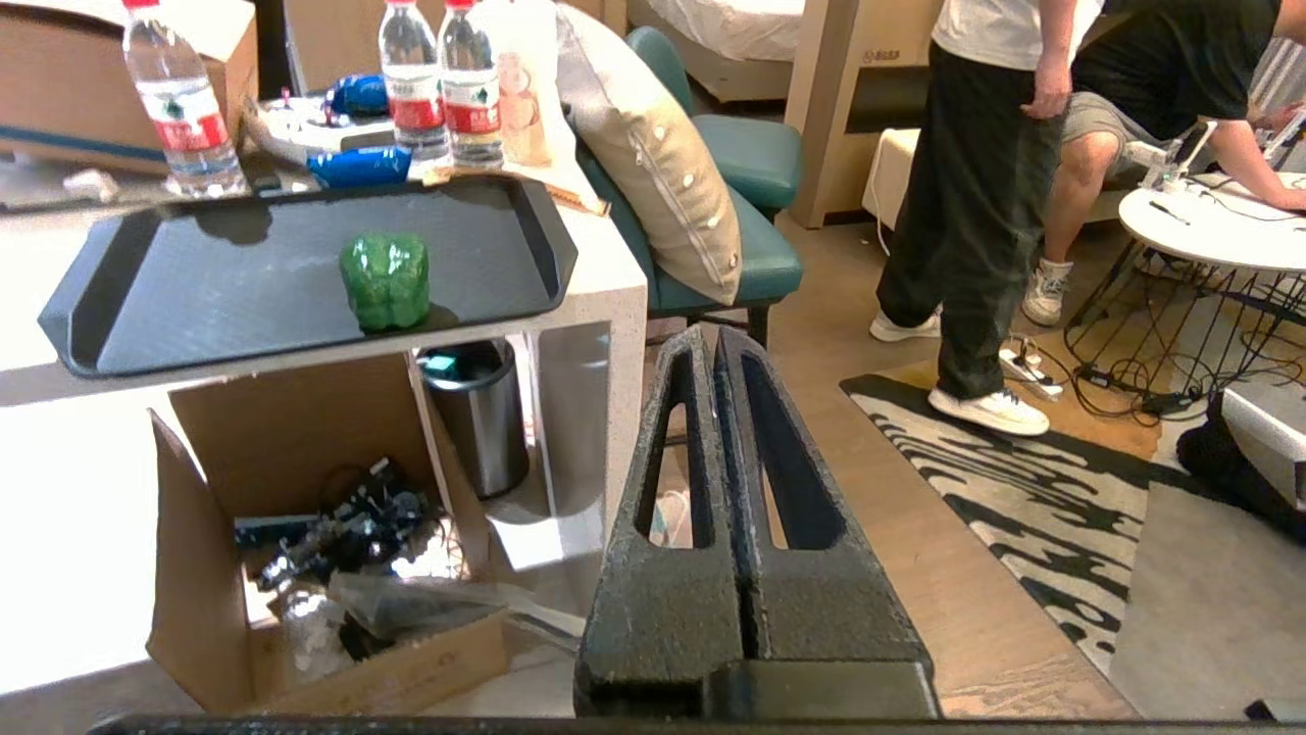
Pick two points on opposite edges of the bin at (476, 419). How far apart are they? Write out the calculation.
Physical size: about 15.1 cm
Opposite edges: (447, 426), (521, 411)
Size in the image = sqrt((521 - 447)^2 + (426 - 411)^2) = 76 px
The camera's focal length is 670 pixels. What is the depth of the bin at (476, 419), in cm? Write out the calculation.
Distance = focal length * physical size / size in the image = 670 * 15.1 / 76 = 133.1 cm
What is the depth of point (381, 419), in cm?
131.6
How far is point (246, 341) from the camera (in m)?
0.54
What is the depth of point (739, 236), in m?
1.13
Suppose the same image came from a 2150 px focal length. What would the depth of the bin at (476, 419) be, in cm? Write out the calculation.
Distance = focal length * physical size / size in the image = 2150 * 15.1 / 76 = 427.2 cm
